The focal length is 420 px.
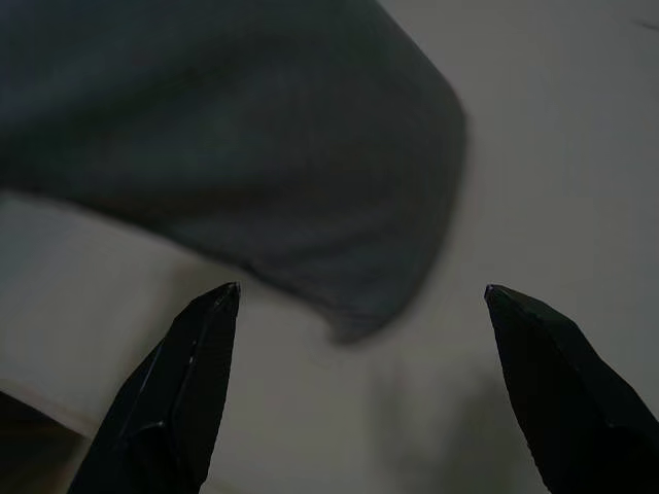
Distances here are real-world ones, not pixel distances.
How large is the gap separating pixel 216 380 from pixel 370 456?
0.215 metres

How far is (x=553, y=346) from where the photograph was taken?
80mm

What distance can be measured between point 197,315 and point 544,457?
7.5cm

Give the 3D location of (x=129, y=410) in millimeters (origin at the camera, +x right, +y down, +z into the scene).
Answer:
(-32, 27, 67)

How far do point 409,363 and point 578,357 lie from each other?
216 mm

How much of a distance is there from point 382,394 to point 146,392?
0.770 feet

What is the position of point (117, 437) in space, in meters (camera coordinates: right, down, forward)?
(-0.032, 0.030, 0.063)

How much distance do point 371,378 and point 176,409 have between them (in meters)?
0.236

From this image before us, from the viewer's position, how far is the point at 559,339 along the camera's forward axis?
81 mm

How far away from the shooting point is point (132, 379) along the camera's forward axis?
0.241ft

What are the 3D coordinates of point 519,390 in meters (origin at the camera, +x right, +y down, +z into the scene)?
(0.041, 0.032, 0.091)

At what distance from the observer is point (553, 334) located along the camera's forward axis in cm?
8.1

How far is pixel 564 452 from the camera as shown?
0.075 metres

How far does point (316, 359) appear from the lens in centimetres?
30.3

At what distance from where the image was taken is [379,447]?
26.6 centimetres

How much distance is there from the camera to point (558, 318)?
0.285ft

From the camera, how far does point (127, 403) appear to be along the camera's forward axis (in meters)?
0.069
